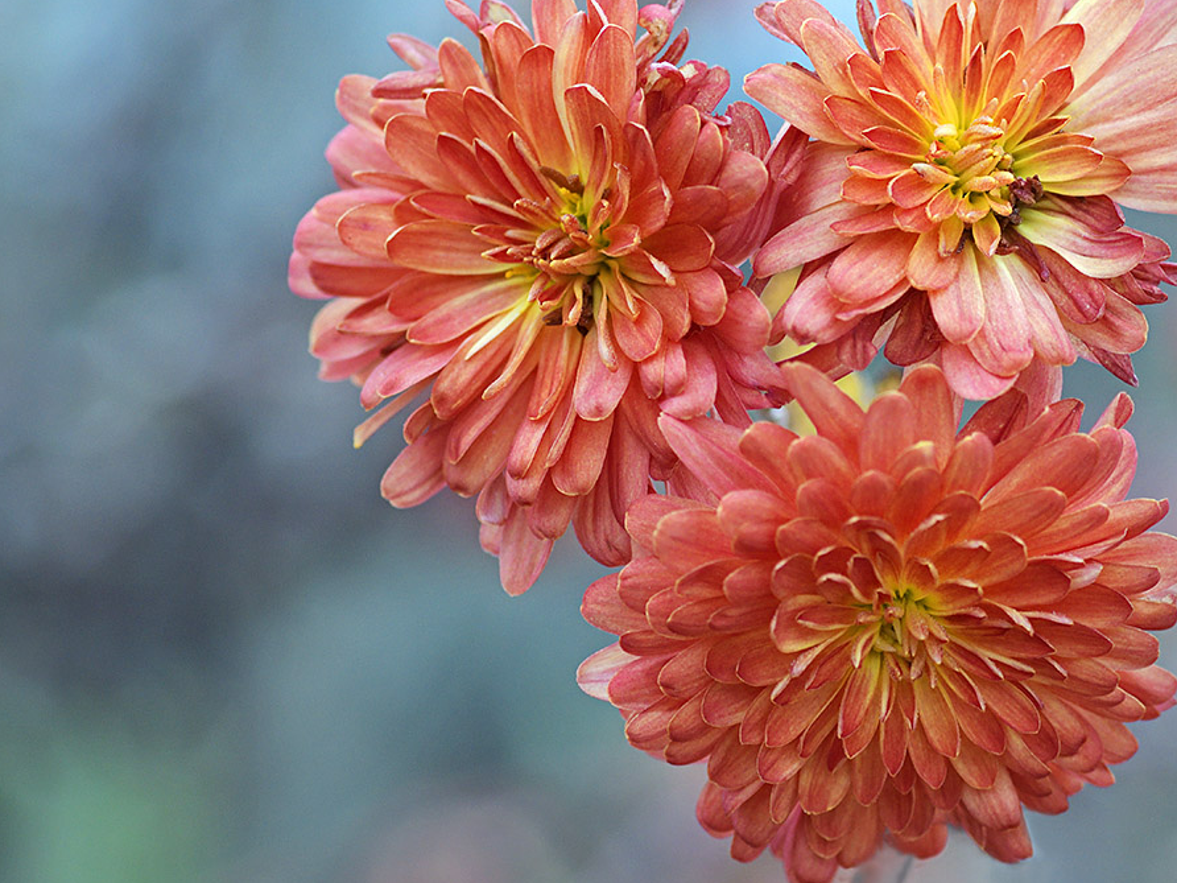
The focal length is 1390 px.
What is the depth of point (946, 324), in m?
0.114
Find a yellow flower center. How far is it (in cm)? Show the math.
Location: (568, 251)
Edges: (568, 174), (572, 326)
Size in the image = sqrt((572 - 568)**2 + (326 - 174)**2) = 152 px
True size ~ 1.4 cm
Depth = focal length * true size / size in the image = 1390 * 1.4 / 152 = 12.8 cm
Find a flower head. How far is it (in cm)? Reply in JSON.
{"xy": [541, 261], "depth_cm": 12.4}
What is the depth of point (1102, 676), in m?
0.118
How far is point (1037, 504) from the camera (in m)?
0.114
